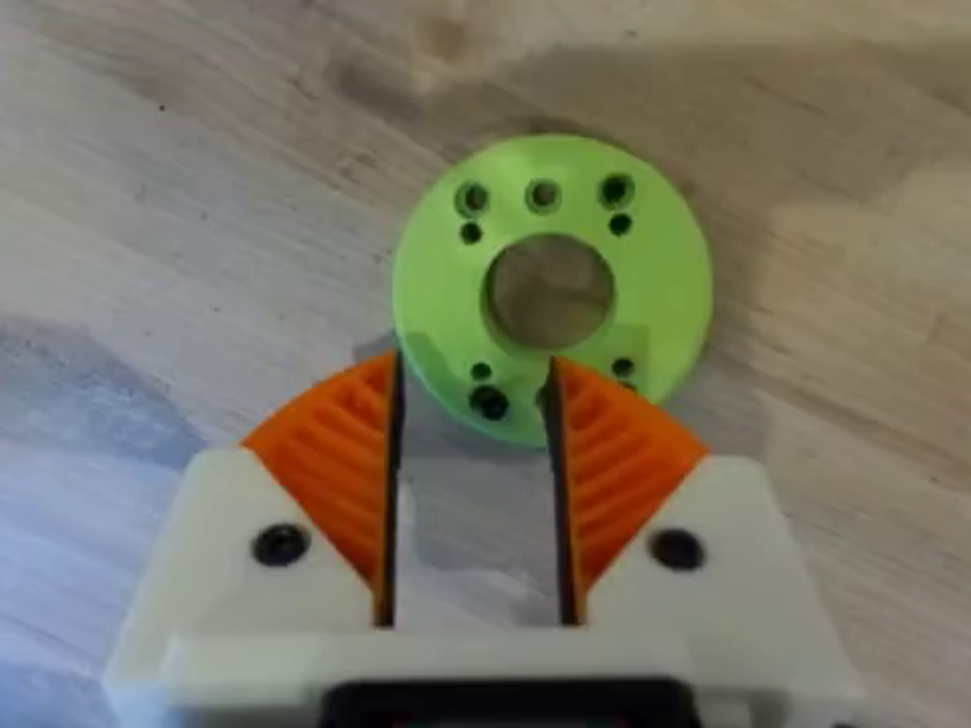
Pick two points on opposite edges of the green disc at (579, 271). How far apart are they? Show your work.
True span: about 8.7 cm
Endpoints: (400, 339), (697, 227)
Span in the image = sqrt((697 - 400)^2 + (339 - 227)^2) = 317 px
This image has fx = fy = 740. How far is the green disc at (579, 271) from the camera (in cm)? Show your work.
Distance = focal length * true span / span in the image = 740 * 8.7 / 317 = 20.3 cm
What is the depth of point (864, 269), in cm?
21.2
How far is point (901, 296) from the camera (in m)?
0.213
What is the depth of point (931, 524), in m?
0.229
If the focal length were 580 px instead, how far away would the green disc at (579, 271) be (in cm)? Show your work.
Distance = focal length * true span / span in the image = 580 * 8.7 / 317 = 15.9 cm
